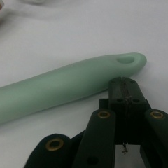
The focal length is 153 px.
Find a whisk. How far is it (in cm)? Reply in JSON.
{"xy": [45, 88], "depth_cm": 10.3}
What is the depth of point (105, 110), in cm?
7.3
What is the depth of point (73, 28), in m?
0.152
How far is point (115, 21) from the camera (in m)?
0.157
